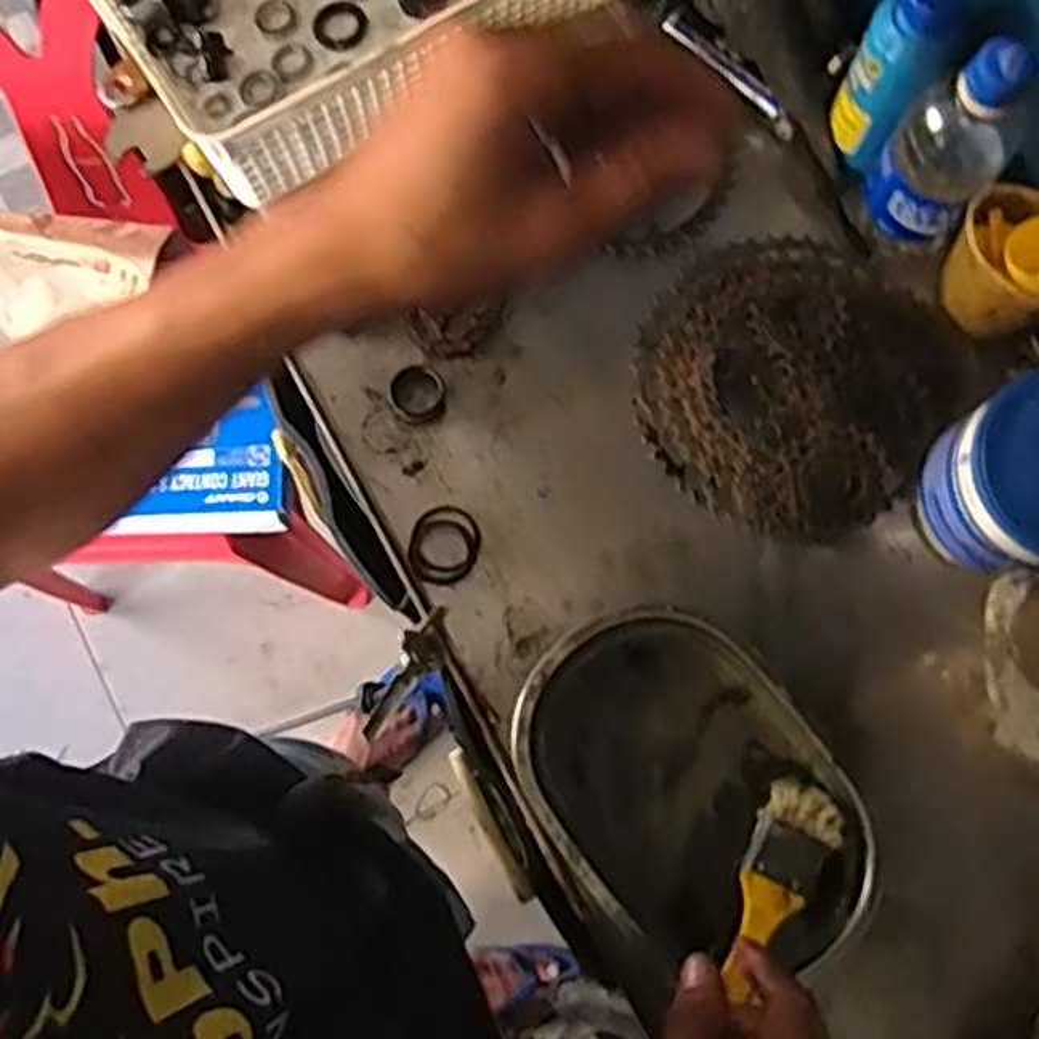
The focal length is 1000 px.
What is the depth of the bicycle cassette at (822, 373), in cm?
61.5
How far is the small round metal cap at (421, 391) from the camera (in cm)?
61.9
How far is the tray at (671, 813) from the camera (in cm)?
56.1
